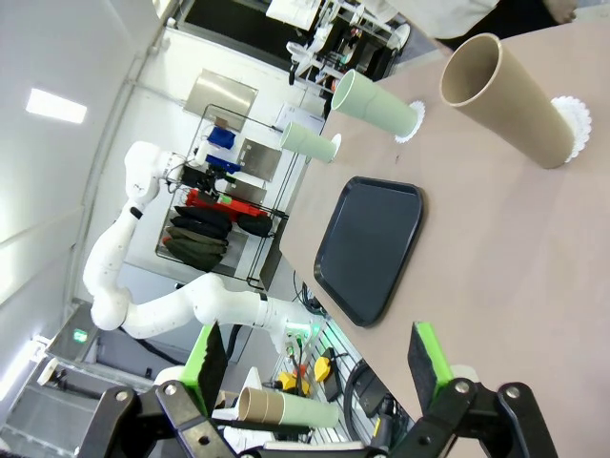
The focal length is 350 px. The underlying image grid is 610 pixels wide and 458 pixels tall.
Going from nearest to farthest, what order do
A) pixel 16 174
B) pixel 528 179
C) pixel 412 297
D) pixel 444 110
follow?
pixel 528 179 → pixel 412 297 → pixel 444 110 → pixel 16 174

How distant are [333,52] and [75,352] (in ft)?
14.430

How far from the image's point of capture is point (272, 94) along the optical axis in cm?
418.1

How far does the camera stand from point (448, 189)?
497 millimetres

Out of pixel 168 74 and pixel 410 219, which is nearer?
pixel 410 219

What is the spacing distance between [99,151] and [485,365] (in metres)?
4.481

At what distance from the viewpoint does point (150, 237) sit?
412.6cm

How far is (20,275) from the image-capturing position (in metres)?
2.378

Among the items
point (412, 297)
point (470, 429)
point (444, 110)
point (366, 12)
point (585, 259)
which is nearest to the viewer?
point (470, 429)

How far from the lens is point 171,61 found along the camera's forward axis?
12.437 ft

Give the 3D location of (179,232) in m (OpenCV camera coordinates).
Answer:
(-1.510, -0.094, 3.940)

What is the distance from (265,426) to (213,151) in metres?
3.916

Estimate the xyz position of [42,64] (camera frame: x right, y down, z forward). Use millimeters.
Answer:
(-1949, -1299, 1762)

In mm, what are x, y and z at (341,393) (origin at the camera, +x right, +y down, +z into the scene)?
(93, 399, 838)

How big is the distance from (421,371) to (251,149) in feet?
14.402

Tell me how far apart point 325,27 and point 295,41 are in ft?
5.344

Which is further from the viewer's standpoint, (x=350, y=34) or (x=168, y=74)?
(x=168, y=74)

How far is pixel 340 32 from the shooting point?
2811 mm

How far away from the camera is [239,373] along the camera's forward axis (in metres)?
4.182

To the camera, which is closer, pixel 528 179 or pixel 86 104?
pixel 528 179

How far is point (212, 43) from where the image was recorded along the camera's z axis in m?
3.857

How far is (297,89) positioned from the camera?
166.76 inches

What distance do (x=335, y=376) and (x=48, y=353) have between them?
12.146 ft
